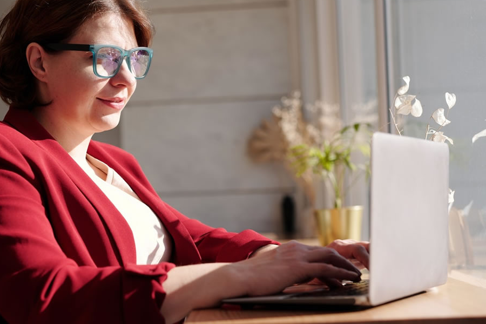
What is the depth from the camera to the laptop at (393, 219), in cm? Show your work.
Opposite edges: (224, 301), (448, 146)
Actual size parallel to the image plane ≈ 40.0 cm
Size in the image = √((448 − 224)² + (301 − 146)²) = 272 px
Focal length ≈ 600 px
Distance from the camera = focal length × actual size ÷ size in the image = 600 × 40.0 ÷ 272 = 88.2 cm
